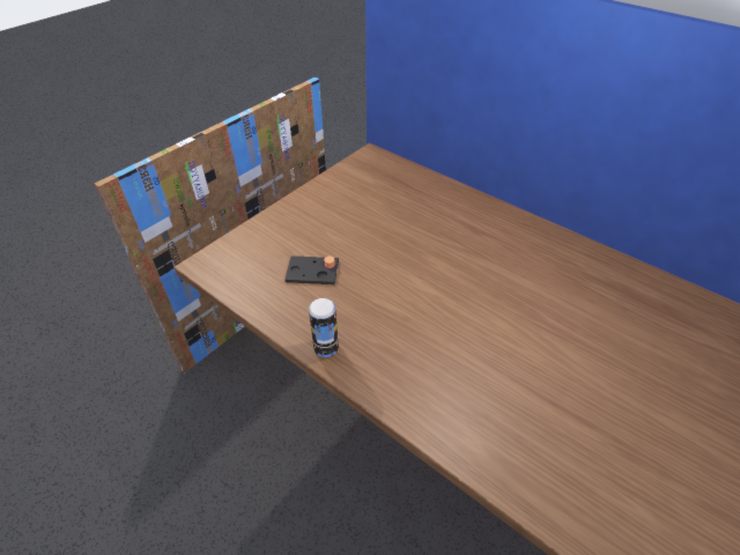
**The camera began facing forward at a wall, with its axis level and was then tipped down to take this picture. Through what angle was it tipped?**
45 deg

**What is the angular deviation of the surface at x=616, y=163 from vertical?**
0 deg

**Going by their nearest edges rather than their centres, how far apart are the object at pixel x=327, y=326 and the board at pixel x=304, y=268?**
0.16 m

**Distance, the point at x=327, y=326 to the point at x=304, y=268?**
0.28 m

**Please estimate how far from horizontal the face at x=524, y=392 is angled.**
0 deg

